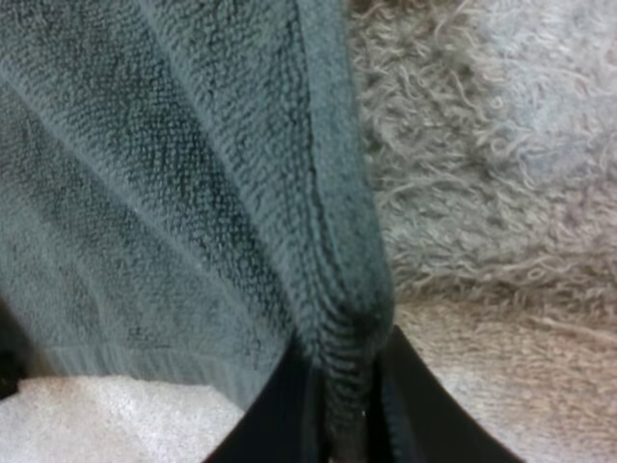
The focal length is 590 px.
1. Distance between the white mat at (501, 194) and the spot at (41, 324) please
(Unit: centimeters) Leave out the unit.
16.6
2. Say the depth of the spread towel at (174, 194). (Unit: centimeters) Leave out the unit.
14.4
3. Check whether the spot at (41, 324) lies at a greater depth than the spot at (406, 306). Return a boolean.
True
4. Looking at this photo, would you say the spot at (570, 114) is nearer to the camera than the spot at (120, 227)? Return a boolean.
True
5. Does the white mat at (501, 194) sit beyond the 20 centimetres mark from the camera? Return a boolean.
False
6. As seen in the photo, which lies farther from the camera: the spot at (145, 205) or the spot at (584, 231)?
spot at (145, 205)
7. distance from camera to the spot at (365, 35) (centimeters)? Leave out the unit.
13.4
